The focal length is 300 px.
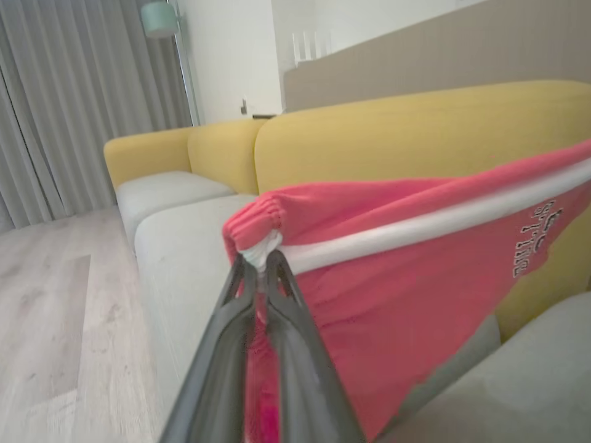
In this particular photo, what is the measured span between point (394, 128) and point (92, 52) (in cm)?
309.6

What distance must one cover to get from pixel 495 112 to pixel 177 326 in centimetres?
69.2

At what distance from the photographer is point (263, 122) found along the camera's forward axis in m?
1.440

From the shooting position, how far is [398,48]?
3.430 ft

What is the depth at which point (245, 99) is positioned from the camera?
2.013m

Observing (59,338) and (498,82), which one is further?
(59,338)

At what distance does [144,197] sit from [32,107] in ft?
6.496

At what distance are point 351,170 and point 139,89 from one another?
286.3 cm

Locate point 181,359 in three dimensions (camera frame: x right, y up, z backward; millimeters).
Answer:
(-177, -215, -441)

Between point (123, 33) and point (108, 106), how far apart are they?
0.696 m

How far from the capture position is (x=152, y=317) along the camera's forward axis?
23.76 inches

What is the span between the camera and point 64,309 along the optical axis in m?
1.171

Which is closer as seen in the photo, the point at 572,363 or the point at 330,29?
the point at 572,363

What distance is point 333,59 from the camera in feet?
4.253

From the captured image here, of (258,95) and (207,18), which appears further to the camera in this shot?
(207,18)

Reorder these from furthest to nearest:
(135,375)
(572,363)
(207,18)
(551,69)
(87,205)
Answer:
(87,205), (207,18), (135,375), (551,69), (572,363)

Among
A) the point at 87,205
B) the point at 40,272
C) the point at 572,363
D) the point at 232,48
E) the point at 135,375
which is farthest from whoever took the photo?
the point at 87,205

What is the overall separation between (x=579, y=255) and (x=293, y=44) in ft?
4.908

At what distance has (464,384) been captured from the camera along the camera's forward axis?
1.235ft

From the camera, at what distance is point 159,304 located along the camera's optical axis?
606 mm

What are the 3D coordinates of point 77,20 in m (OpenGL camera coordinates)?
(-1.936, 1.814, -2.482)

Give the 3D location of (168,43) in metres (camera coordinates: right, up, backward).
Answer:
(-1.271, 1.790, -2.936)

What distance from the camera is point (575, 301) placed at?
525 millimetres
